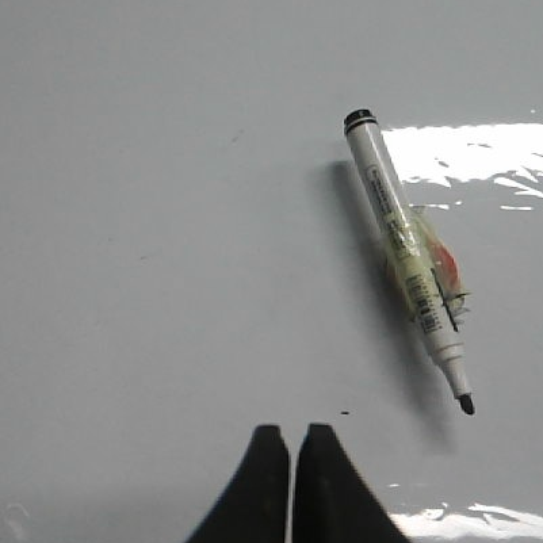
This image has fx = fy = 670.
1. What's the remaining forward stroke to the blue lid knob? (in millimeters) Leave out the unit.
not found
2. Do you have the white uncapped marker in sight? (Y/N)
Y
3. Can you see the whiteboard? (Y/N)
Y
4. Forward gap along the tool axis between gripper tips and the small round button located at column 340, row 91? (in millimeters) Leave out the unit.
not visible
